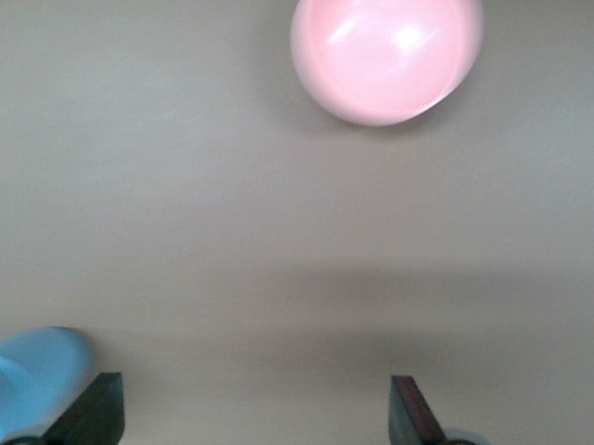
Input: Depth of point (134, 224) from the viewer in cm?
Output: 41.3 cm.
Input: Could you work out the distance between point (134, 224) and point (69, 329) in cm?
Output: 11.6 cm.
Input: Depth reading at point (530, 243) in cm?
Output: 41.9 cm.
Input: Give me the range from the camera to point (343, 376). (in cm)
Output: 42.5 cm.
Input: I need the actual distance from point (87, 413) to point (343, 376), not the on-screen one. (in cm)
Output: 33.2 cm.
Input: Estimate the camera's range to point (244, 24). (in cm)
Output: 40.0 cm.
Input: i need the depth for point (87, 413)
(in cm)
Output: 12.3 cm.
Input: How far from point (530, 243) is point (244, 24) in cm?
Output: 32.6 cm.
